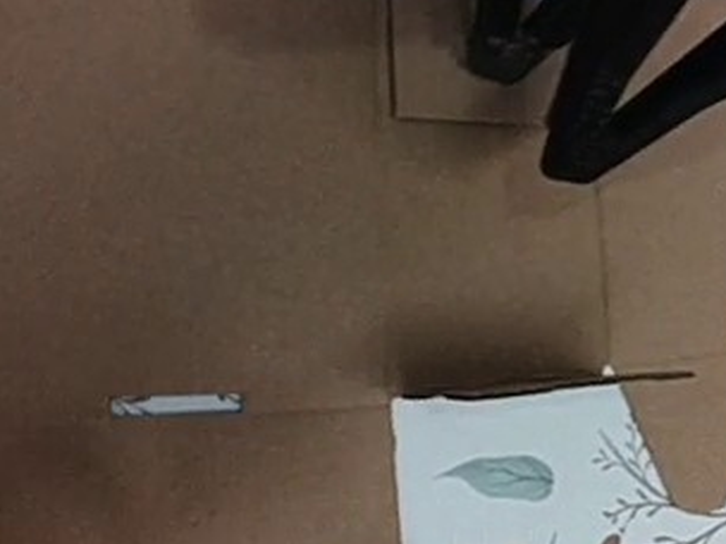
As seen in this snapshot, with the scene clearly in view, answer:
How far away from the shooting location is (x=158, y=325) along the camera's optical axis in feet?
0.588

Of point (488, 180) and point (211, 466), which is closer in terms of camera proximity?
point (211, 466)

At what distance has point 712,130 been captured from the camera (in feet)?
0.741

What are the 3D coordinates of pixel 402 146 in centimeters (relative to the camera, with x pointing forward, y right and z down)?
(19.8, 1.0, -3.1)

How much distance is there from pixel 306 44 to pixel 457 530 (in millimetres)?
125

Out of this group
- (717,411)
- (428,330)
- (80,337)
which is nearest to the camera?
(80,337)

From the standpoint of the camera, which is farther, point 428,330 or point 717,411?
point 717,411

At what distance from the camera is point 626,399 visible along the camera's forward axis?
0.688 feet

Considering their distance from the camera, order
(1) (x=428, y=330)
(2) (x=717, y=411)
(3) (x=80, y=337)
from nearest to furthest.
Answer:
1. (3) (x=80, y=337)
2. (1) (x=428, y=330)
3. (2) (x=717, y=411)

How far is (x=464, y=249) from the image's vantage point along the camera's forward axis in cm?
20.1

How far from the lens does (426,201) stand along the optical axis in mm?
199

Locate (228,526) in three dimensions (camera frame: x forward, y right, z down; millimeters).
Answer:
(179, -32, 58)

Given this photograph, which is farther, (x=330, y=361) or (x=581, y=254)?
(x=581, y=254)

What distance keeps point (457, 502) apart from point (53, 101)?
0.134 metres

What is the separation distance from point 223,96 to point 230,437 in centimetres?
7.8

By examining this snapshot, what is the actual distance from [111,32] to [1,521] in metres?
0.114

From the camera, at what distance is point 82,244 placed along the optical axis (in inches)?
6.93

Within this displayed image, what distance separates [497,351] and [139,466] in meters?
0.090

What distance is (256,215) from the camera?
0.187m

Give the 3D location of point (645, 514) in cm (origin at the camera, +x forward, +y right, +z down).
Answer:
(20.8, 7.5, 6.8)

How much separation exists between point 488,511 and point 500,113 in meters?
0.102

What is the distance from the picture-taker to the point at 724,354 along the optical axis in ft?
0.720

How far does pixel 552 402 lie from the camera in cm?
20.4
